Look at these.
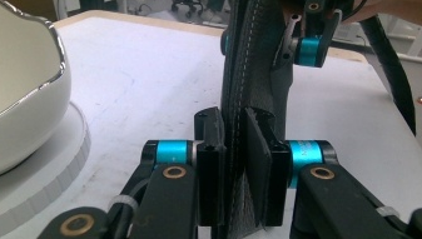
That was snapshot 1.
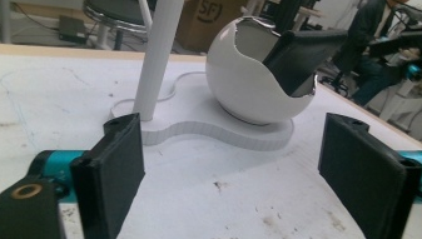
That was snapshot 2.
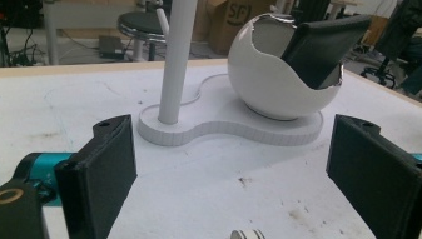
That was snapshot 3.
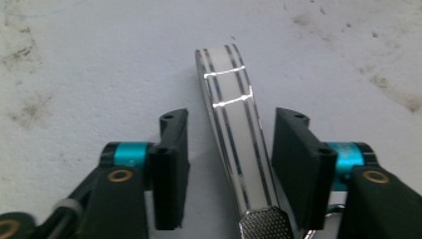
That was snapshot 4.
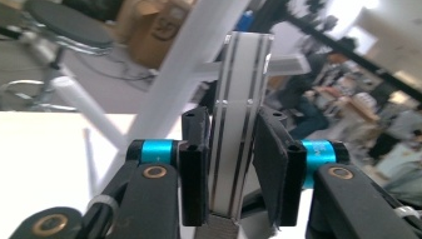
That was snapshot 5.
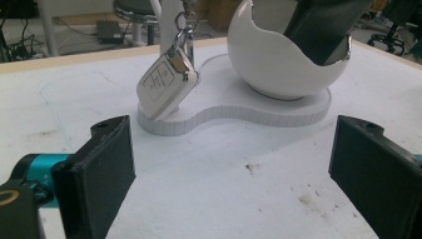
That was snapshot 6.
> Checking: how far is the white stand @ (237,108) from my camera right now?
28.6 cm
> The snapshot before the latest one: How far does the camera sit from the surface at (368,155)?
433.2 cm
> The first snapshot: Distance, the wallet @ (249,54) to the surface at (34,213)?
15.8 cm
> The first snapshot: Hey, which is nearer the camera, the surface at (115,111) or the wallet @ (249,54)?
the wallet @ (249,54)
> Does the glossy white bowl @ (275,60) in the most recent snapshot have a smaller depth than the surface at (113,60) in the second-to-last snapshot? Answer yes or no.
yes
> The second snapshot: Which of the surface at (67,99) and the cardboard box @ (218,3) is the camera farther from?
the cardboard box @ (218,3)
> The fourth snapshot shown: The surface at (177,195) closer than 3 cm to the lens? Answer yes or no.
no
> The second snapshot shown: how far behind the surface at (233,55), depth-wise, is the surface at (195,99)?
5.2 cm
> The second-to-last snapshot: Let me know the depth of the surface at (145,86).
231.5 cm
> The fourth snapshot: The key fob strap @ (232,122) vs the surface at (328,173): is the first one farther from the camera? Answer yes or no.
yes
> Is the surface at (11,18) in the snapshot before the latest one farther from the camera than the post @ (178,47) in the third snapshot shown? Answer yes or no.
yes
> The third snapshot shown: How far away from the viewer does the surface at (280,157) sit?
28.5 cm
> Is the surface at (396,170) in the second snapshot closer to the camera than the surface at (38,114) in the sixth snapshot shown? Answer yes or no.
yes
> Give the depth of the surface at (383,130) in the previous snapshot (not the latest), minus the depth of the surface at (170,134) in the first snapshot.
397.2 cm
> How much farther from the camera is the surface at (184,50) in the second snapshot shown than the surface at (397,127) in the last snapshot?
231.2 cm
